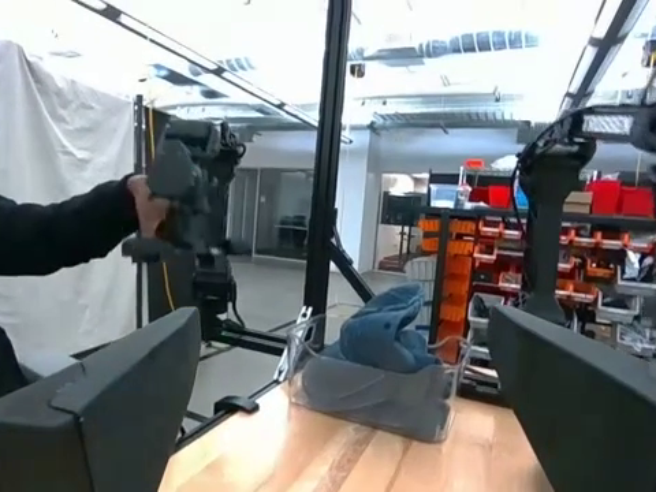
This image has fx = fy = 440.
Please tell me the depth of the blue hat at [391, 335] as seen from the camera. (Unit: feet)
~1.8 feet.
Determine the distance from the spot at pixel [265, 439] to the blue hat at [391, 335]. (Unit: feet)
~0.7 feet.
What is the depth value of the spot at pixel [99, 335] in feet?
~8.2 feet.
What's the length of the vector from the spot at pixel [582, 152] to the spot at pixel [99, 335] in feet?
~8.6 feet.
